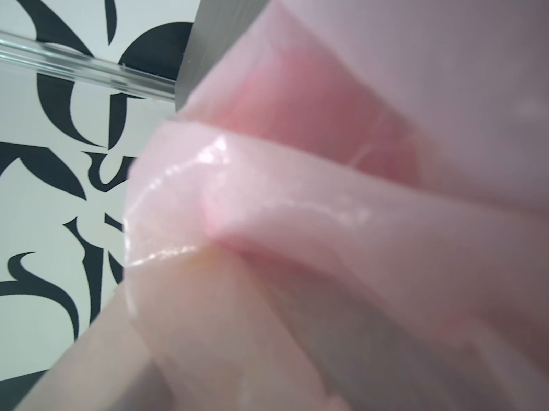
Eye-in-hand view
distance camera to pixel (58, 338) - 0.33 metres
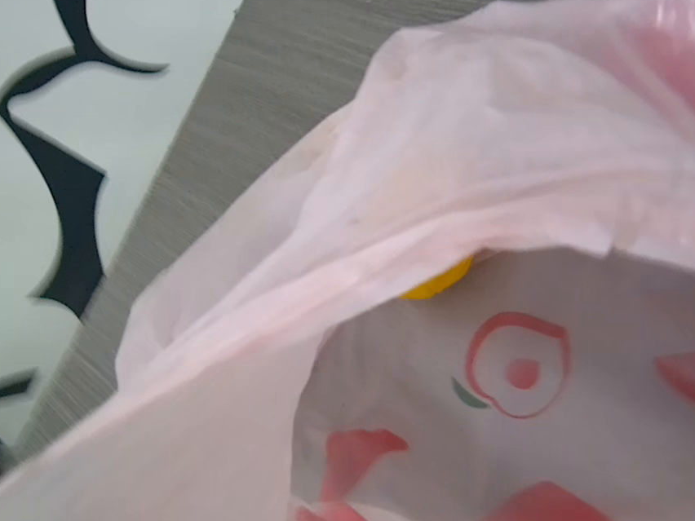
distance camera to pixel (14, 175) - 0.41 metres
